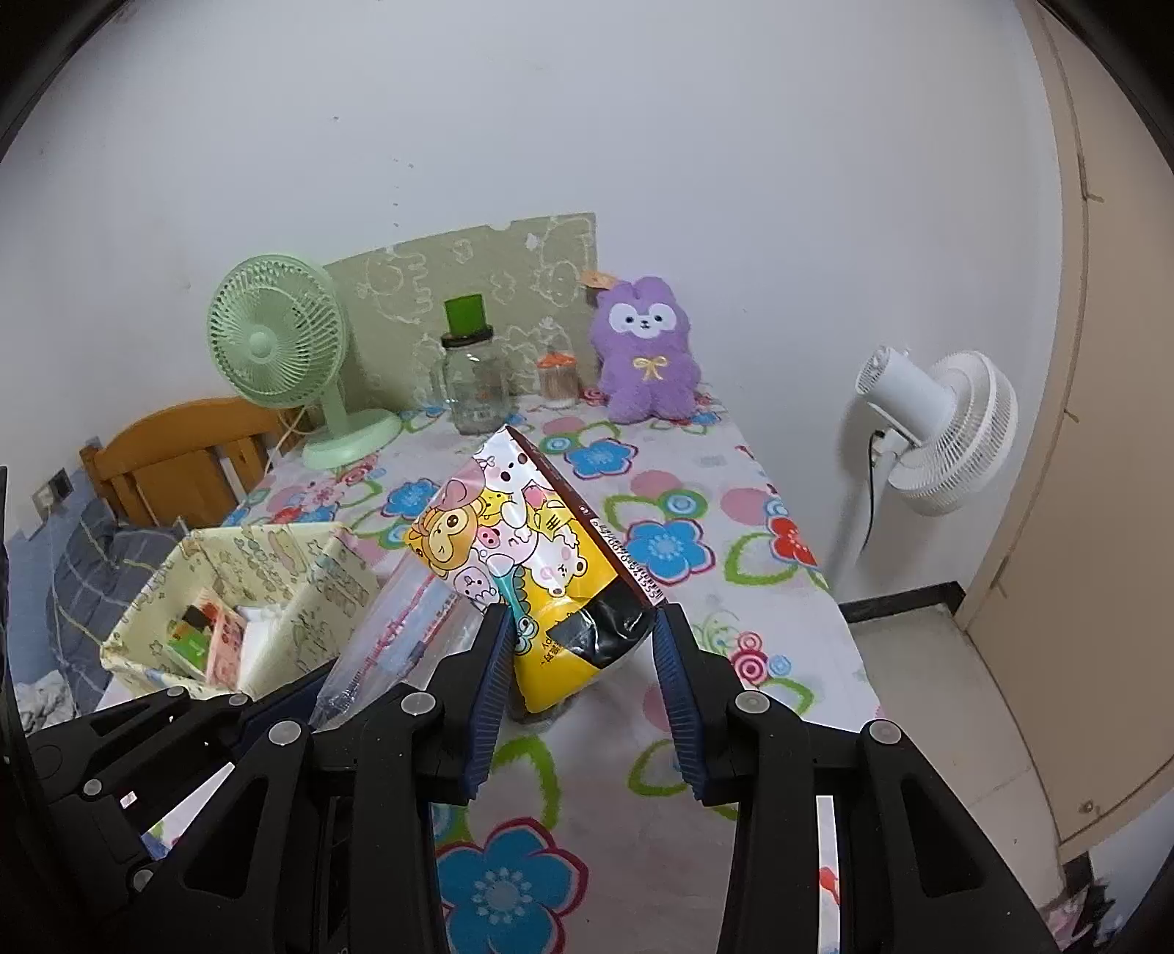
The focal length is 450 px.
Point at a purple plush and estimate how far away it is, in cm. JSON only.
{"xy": [642, 326], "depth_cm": 57.4}
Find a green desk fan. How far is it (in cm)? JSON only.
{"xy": [275, 316], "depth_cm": 42.5}
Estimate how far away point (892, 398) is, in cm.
54.6
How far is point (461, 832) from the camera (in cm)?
19.7
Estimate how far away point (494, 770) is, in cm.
23.1
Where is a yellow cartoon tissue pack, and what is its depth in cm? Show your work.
Pixel: (507, 531)
Edges: (450, 478), (607, 666)
Span in pixels = sqrt((607 - 450)^2 + (666 - 478)^2) = 245 px
Actual span: about 7.2 cm
Depth = focal length * actual span / span in pixels = 450 * 7.2 / 245 = 13.2 cm
